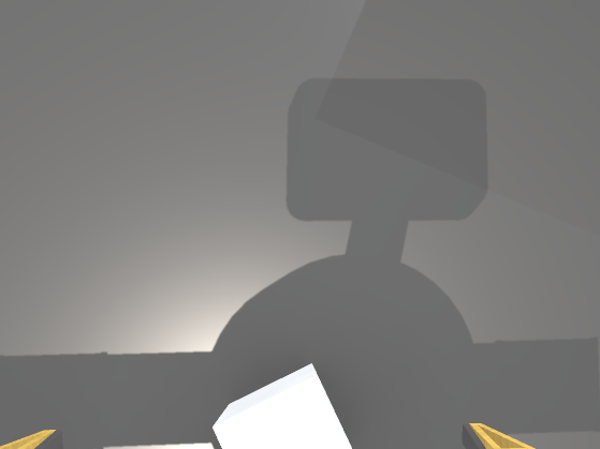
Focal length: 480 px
Is pixel (327, 300) less than 2 cm away from the gripper tips or not? Reply YES or NO.
Answer: NO
Is the cube less than 2 cm away from the gripper tips or not? Reply YES or NO.
Answer: YES
